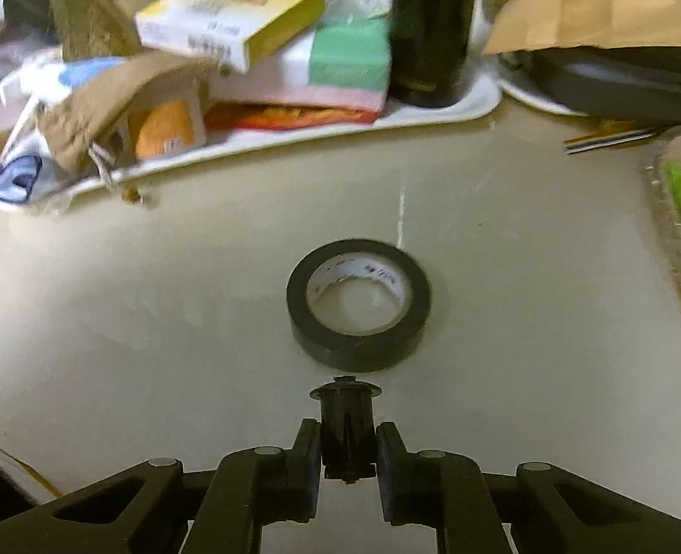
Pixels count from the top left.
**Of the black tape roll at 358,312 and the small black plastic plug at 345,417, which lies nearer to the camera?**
The small black plastic plug.

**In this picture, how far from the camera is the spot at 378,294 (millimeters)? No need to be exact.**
265mm.

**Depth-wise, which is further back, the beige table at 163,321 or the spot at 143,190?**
The spot at 143,190.

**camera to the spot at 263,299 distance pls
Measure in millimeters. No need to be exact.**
265mm.

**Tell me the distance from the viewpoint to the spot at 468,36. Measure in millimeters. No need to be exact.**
334mm.

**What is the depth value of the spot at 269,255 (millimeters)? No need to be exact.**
284mm.

